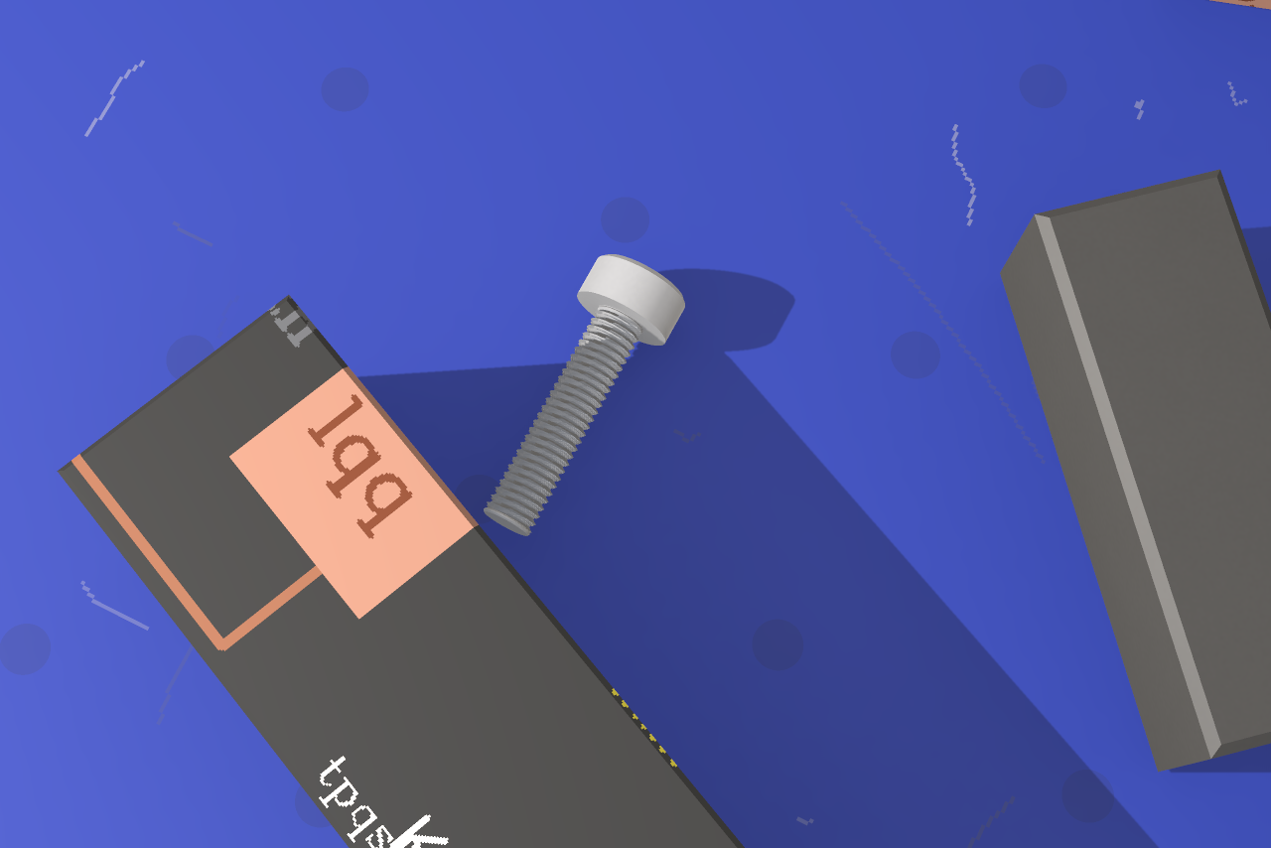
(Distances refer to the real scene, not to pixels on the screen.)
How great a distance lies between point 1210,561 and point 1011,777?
46 mm

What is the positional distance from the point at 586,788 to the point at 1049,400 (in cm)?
9.8

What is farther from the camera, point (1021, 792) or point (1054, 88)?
point (1054, 88)

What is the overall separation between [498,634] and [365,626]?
0.055ft

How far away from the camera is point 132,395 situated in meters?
0.29

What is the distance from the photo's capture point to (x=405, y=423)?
290 millimetres

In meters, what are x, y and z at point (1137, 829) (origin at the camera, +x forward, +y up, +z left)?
(0.276, -0.059, -0.073)

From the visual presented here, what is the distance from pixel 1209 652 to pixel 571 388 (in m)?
0.10

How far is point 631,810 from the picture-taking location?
0.23 m

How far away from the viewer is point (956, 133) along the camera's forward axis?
0.30m

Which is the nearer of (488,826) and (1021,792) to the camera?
(488,826)

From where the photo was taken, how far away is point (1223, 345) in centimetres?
26.3

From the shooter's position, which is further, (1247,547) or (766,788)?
(766,788)

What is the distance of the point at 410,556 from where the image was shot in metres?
0.24

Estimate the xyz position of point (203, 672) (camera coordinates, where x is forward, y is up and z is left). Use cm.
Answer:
(28.1, -3.7, 6.4)

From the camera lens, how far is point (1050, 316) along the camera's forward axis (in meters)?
0.27

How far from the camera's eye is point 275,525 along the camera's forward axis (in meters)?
0.24
